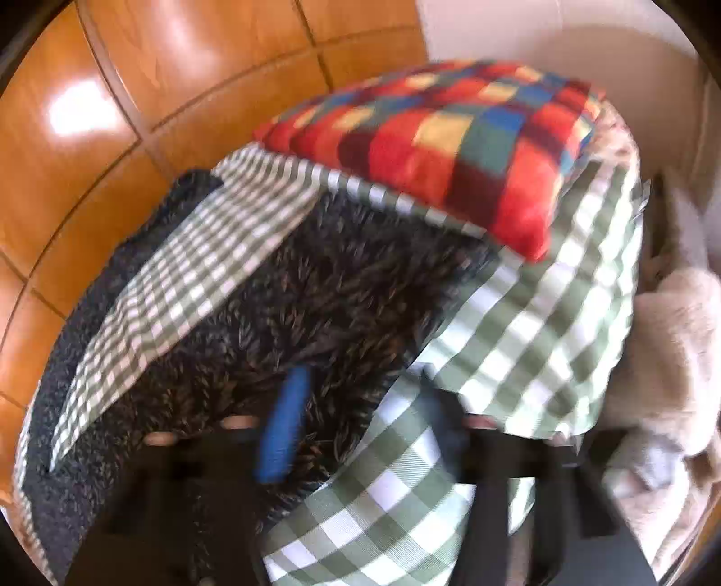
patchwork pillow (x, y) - (x=455, y=139)
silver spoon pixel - no silver spoon in this image
